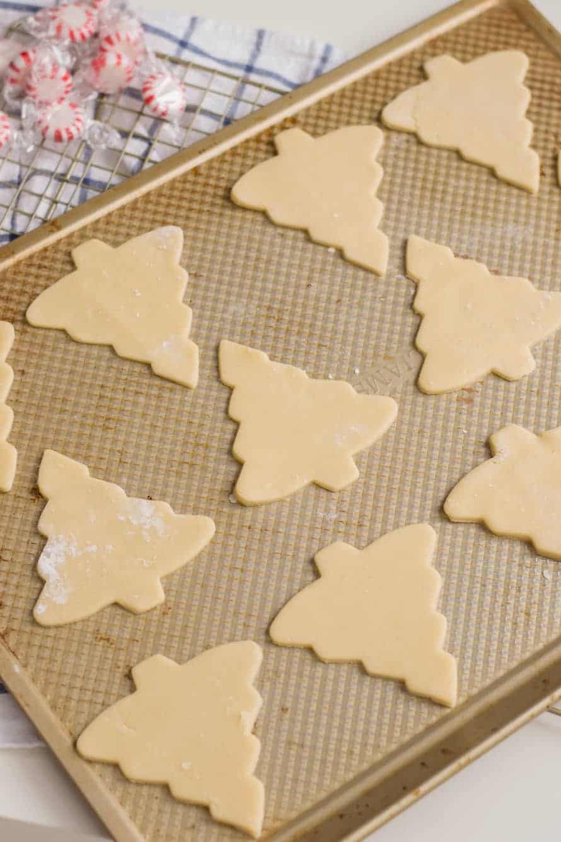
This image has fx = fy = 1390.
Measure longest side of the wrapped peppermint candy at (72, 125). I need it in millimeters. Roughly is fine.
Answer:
49 millimeters
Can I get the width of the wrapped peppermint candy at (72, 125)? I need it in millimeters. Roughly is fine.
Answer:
22 millimeters
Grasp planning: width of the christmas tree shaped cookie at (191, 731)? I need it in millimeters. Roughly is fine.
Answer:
74 millimeters
